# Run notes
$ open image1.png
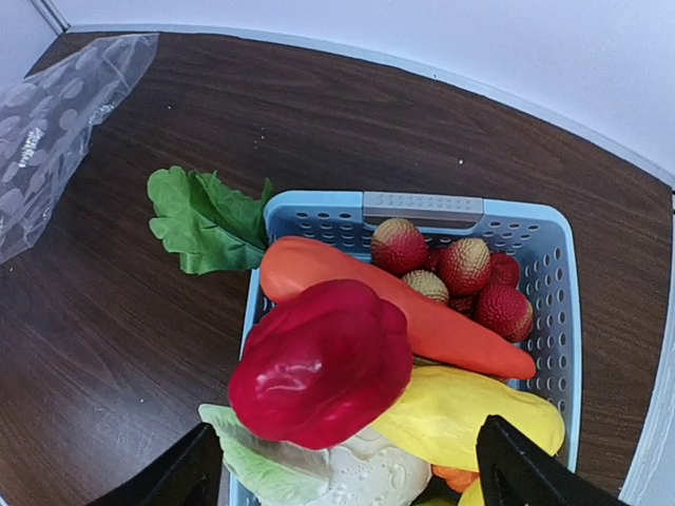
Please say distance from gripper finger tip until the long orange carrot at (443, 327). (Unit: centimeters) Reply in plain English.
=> Close to 10.9 cm.
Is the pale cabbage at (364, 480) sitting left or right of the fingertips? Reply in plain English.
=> Right, judging by the image.
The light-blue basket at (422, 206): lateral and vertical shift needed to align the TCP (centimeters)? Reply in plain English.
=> 4.8 cm right and 2.4 cm up.
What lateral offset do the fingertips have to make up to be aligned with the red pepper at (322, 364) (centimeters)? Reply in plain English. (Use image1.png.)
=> Just about 1.0 cm left.
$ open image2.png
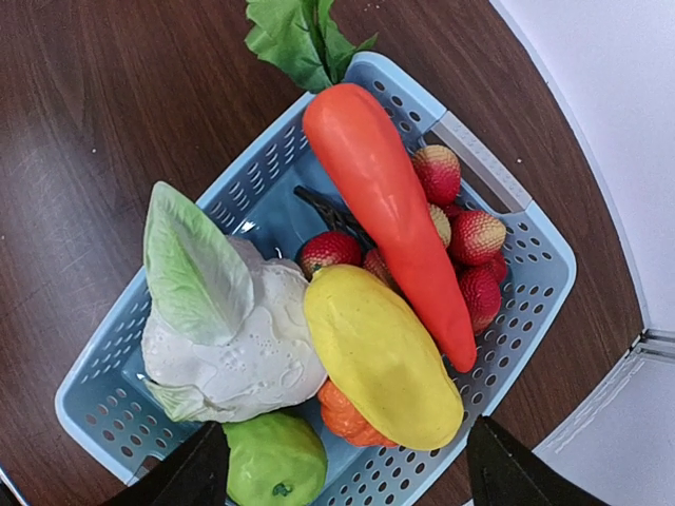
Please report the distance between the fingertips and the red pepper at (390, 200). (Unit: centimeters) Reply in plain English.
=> That's about 11.6 cm.
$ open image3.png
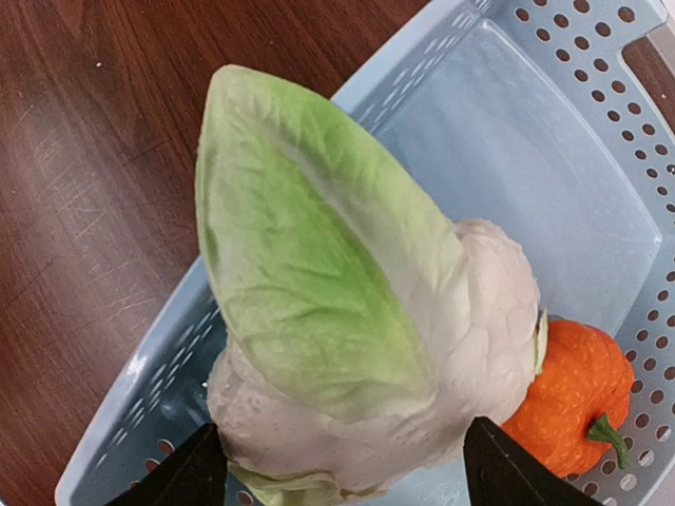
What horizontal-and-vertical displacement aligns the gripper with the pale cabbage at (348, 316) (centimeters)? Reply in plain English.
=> Roughly 0.1 cm left and 4.9 cm up.
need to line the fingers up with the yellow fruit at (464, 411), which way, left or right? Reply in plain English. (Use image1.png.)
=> My answer: right.
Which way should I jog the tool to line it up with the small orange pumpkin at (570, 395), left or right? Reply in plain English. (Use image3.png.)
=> Right.
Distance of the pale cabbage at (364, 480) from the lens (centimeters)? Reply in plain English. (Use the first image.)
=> Somewhere near 18.0 cm.
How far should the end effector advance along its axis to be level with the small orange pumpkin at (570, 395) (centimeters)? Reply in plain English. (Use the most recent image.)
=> Around 2.3 cm forward.
